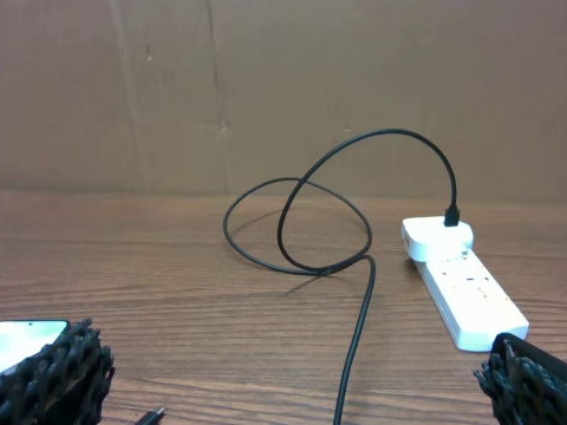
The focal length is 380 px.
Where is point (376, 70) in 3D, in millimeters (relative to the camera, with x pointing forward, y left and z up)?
(541, -133, 204)

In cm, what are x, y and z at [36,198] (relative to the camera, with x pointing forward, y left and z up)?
(66.3, 41.6, 2.3)

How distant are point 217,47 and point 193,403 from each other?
1.525 feet

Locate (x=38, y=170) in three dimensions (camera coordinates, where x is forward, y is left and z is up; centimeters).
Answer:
(68.8, 42.7, 7.3)

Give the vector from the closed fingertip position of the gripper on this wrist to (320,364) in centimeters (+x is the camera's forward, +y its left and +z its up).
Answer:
(22.5, -2.7, -9.3)

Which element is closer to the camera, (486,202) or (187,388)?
(187,388)

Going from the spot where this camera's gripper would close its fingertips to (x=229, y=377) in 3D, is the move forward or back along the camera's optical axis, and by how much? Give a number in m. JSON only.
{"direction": "forward", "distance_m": 0.219}

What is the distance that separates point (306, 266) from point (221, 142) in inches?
10.94

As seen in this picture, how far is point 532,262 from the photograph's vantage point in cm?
43.8

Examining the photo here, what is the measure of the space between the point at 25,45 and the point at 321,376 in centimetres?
63.5

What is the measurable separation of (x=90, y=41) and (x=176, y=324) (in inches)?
17.78

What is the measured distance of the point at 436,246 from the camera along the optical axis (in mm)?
395

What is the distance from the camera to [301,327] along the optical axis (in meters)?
0.360

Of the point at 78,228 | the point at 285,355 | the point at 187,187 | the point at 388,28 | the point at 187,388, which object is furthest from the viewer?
the point at 187,187

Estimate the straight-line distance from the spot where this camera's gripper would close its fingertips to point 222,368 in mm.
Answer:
252

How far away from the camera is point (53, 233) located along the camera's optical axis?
1.805ft

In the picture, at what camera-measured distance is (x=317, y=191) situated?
0.635 metres

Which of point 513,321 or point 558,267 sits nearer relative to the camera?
point 513,321

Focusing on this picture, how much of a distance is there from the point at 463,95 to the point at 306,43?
238mm

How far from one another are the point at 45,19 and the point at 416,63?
1.771 feet

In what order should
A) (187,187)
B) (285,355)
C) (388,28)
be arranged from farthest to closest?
(187,187) > (388,28) > (285,355)

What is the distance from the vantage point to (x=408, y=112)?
0.561 meters

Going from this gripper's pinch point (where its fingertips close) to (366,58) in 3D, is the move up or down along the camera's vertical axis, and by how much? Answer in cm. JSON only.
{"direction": "up", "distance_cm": 25.3}

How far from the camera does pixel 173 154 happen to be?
0.640m

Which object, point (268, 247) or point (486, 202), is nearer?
point (268, 247)

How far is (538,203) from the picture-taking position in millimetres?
579

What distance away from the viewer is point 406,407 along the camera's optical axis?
27.9 cm
